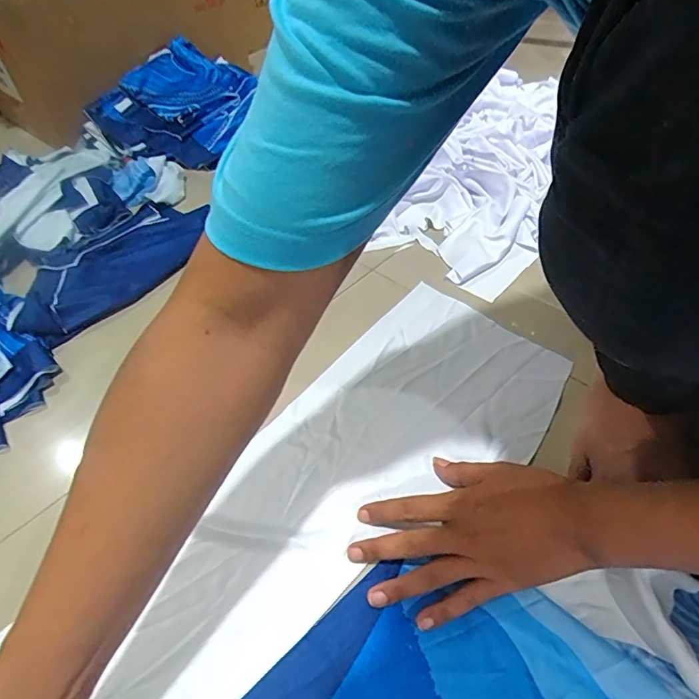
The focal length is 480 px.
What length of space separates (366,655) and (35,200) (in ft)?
2.536

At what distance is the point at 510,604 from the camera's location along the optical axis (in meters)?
0.377

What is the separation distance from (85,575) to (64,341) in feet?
1.406

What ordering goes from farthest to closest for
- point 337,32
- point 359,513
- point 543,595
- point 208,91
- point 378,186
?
point 208,91, point 359,513, point 543,595, point 378,186, point 337,32

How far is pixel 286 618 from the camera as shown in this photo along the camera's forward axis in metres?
0.388

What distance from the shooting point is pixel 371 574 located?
1.329 feet

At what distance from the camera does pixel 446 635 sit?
37.2cm

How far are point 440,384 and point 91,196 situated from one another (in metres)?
0.650

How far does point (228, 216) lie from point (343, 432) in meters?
0.300

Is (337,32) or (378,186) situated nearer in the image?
(337,32)

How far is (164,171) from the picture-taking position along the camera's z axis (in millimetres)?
837

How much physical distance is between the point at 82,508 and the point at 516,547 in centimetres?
29.6

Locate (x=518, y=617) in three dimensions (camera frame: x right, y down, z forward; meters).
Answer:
(0.129, 0.205, 0.370)

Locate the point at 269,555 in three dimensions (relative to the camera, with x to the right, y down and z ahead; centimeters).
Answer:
(-6.8, 17.7, 41.9)

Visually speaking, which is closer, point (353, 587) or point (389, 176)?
point (389, 176)

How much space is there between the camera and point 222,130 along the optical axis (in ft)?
3.085

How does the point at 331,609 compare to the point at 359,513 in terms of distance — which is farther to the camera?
the point at 359,513

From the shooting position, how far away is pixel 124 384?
26.7 centimetres

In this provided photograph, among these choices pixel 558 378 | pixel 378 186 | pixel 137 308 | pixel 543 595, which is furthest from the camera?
pixel 137 308

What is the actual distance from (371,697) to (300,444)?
22.1 cm

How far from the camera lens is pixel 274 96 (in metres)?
0.213

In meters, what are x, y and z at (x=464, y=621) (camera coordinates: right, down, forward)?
(0.089, 0.211, 0.376)

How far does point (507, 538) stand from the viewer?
36.8 centimetres
